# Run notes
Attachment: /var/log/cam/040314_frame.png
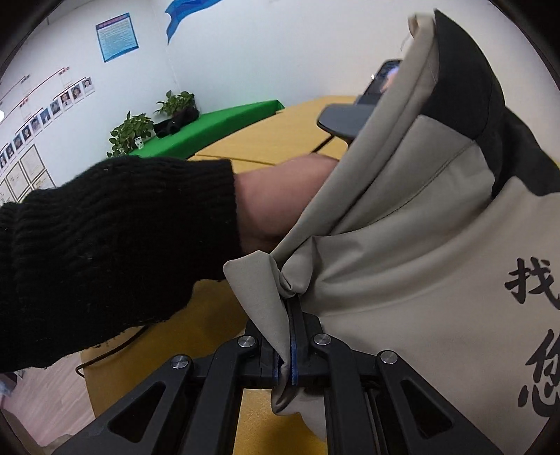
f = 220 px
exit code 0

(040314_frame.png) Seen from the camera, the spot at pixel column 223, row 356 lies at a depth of 0.07m.
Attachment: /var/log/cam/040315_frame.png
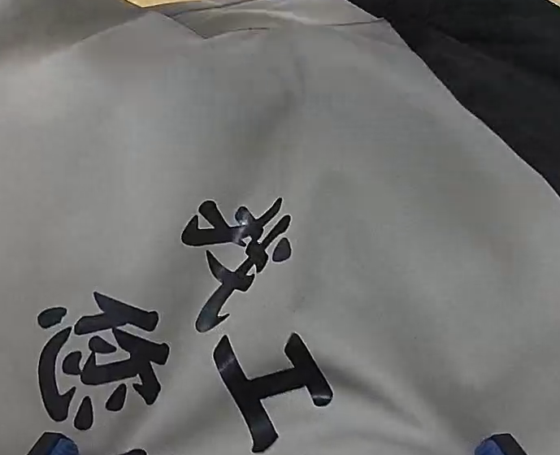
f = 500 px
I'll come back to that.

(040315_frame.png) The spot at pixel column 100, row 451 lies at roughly 0.10m from the camera.
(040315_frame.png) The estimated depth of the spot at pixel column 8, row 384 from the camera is 0.11m.
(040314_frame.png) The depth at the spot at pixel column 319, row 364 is 0.07m.
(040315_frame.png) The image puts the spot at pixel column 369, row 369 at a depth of 0.11m.
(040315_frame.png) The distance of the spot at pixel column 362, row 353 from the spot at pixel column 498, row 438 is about 0.04m.
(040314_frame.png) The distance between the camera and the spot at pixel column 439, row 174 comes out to 0.08m.
